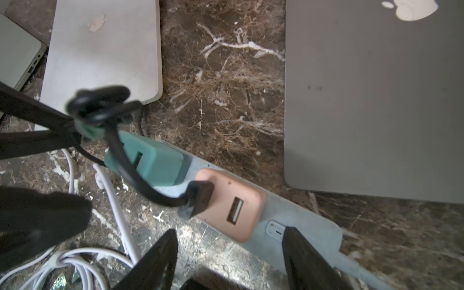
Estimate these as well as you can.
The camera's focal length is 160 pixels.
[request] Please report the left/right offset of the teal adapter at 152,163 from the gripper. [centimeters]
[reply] left 5.1 cm
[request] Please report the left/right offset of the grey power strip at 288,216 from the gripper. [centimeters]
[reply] right 4.2 cm
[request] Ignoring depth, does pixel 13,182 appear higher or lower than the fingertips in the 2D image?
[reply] higher
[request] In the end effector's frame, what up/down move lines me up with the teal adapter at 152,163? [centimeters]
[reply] up 3.1 cm
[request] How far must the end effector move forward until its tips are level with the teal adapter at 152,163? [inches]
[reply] 1.0 in
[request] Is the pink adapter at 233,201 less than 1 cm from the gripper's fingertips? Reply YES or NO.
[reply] NO
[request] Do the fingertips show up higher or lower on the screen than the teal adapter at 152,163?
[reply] lower
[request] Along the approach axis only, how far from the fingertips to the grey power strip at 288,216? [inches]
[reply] 0.9 in
